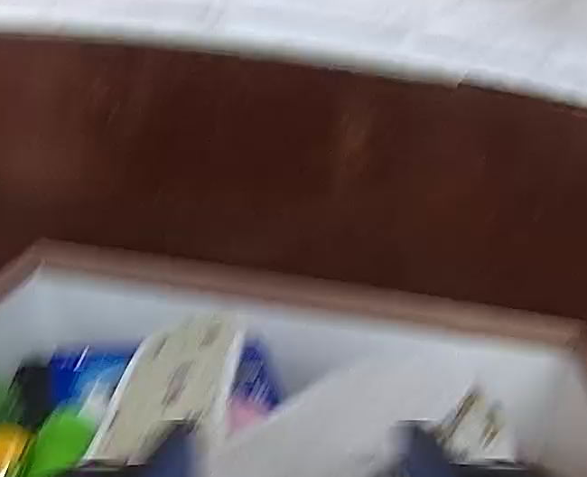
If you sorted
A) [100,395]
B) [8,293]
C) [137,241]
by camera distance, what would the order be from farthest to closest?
[137,241], [8,293], [100,395]

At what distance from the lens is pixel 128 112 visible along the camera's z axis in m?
0.344

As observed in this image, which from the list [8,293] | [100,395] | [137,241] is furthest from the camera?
[137,241]

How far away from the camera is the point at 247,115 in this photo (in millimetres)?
338

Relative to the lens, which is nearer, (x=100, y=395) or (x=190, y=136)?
(x=100, y=395)

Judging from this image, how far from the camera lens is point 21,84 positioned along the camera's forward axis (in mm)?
347

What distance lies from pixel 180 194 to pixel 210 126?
0.040m

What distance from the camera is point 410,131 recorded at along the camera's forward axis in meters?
0.331

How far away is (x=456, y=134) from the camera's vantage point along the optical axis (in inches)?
12.92

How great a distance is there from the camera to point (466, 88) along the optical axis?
1.057 ft

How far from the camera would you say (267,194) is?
34.7 centimetres

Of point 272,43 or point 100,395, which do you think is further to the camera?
point 272,43

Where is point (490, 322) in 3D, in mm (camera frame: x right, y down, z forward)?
(102, 42, 338)

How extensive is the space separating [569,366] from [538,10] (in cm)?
19.1

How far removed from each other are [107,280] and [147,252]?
27 millimetres

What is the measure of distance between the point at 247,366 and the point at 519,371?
0.142 meters

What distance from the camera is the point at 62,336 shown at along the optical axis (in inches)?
14.22

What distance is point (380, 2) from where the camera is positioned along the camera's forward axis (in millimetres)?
343

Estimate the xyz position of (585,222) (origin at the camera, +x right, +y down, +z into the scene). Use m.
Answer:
(0.152, -0.009, 0.330)

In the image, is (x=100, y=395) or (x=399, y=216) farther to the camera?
(x=399, y=216)

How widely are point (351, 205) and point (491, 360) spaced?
10.9cm

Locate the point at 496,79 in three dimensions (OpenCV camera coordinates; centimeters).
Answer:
(10.9, -8.7, 34.9)

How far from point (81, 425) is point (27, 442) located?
0.024 m
